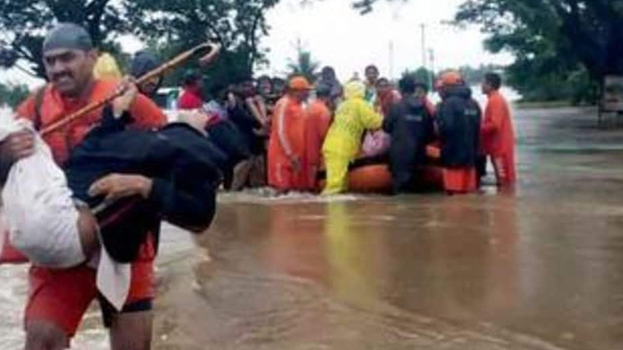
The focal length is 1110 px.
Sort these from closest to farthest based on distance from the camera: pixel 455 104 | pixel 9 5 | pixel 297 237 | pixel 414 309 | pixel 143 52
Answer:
pixel 143 52 → pixel 414 309 → pixel 297 237 → pixel 455 104 → pixel 9 5

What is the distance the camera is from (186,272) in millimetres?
7821

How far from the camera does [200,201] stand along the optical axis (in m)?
4.06

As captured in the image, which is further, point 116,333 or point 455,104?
point 455,104

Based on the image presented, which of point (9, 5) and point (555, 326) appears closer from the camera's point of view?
point (555, 326)

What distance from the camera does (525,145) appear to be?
76.2 feet

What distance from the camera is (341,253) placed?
8.38m

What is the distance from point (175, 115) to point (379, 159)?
878cm

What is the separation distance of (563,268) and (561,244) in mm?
1105

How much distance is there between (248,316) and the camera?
20.5 ft

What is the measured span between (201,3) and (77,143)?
2739 centimetres

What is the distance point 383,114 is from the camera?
13.3 metres

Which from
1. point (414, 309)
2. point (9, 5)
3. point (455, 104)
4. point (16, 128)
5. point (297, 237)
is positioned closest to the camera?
point (16, 128)

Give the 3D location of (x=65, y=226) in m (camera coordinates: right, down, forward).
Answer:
(-0.84, 0.18, 3.78)

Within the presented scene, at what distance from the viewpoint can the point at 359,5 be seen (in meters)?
30.0

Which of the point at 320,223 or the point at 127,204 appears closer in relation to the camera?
the point at 127,204

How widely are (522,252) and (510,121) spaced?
5.62 m

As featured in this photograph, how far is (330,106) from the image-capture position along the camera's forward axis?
13929 millimetres

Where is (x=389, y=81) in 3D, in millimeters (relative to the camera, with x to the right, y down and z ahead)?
(986, -1194, 14224)

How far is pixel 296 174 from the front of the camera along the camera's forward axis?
13.4 meters

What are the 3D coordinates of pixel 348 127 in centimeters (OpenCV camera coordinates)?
(43, -55, 1282)

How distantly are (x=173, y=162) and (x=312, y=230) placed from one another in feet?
19.2

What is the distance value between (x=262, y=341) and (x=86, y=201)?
191 cm
